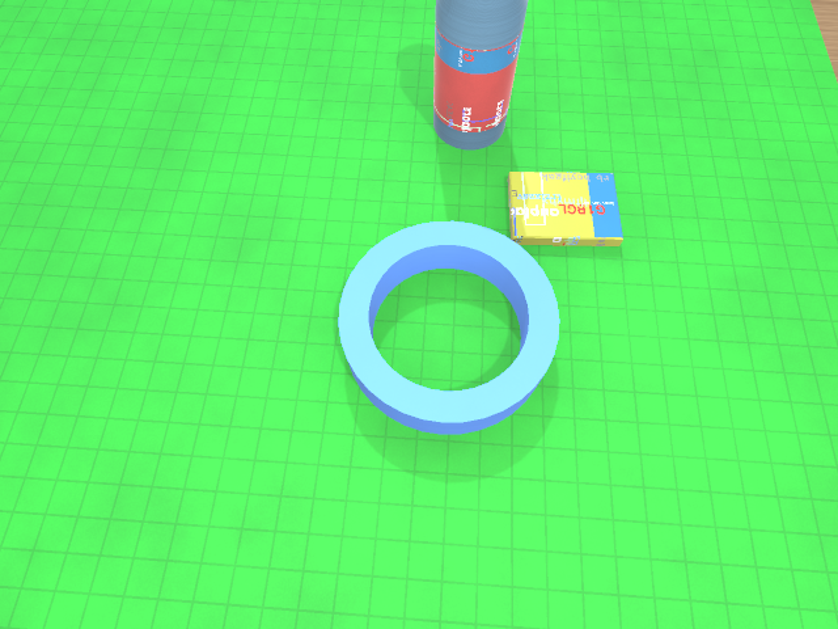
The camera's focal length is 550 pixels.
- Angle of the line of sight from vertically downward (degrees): 24
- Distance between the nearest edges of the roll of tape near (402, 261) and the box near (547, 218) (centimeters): 1.1
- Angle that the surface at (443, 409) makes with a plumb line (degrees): 90
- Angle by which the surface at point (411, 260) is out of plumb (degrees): 1
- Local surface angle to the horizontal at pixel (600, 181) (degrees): 0
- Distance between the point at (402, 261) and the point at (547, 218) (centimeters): 8.6
